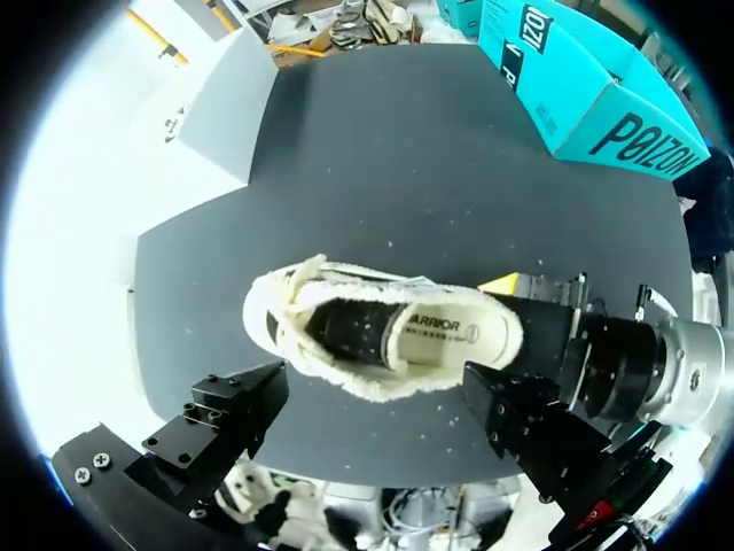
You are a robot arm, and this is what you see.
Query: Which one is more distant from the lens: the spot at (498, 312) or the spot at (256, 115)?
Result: The spot at (256, 115).
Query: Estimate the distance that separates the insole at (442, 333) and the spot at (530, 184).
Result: Approx. 201 millimeters.
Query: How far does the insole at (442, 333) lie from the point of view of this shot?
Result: Approx. 207 millimeters.
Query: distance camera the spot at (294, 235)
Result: Approx. 270 millimeters.
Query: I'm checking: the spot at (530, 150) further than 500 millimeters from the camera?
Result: No.
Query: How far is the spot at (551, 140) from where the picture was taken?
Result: Approx. 205 millimeters.
